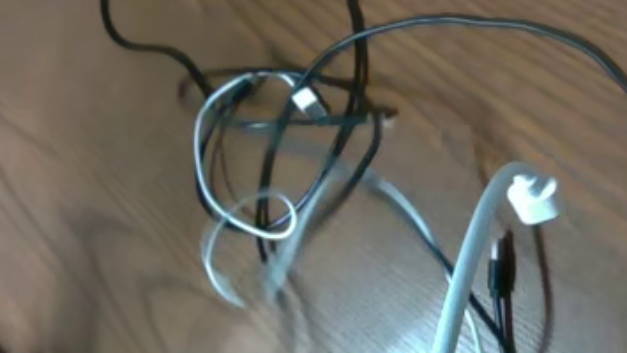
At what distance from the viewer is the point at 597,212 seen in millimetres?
301

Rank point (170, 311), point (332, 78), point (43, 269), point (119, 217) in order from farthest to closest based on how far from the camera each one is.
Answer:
point (43, 269)
point (119, 217)
point (170, 311)
point (332, 78)

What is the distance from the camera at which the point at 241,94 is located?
458 mm

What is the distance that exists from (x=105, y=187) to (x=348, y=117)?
0.247 meters

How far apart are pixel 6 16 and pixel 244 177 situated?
1.177 ft

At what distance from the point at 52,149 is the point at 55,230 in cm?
7.6

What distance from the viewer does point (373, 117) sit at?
39.0 centimetres

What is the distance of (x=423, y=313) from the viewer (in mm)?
353

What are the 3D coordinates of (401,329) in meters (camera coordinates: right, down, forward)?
(0.057, 0.098, 0.359)

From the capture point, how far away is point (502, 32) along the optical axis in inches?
13.64

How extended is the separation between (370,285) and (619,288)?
0.156 meters

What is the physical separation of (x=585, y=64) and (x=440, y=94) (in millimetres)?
90

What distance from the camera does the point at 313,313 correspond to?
0.398 meters

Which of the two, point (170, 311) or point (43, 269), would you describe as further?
point (43, 269)

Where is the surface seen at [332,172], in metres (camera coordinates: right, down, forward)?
(0.015, -0.003, 0.403)

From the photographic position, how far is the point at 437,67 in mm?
368

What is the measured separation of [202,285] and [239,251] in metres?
0.044

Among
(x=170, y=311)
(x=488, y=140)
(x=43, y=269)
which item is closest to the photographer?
(x=488, y=140)

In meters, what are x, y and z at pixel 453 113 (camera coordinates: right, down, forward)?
(0.089, -0.040, 0.358)

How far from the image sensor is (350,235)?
1.276 feet

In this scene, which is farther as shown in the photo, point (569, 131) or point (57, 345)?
point (57, 345)

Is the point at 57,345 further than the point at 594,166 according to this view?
Yes

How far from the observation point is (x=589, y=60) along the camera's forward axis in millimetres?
315
